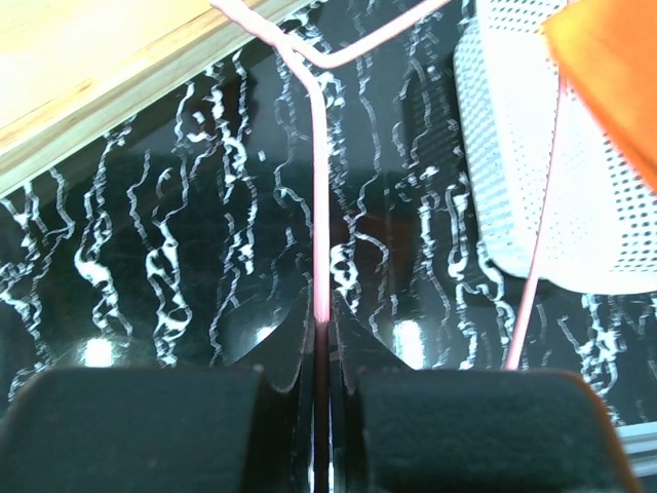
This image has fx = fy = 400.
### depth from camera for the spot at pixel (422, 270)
0.414 m

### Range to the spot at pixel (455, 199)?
0.444 m

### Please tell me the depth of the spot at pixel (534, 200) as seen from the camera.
0.464 m

